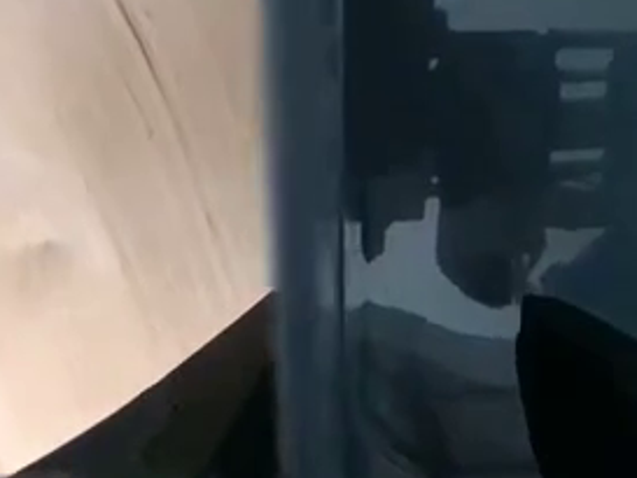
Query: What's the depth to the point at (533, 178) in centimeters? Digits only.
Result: 15.6
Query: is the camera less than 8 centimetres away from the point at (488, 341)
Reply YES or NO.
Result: NO
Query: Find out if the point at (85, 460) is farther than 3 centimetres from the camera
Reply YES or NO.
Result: YES
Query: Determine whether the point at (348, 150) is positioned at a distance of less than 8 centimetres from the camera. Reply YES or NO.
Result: NO
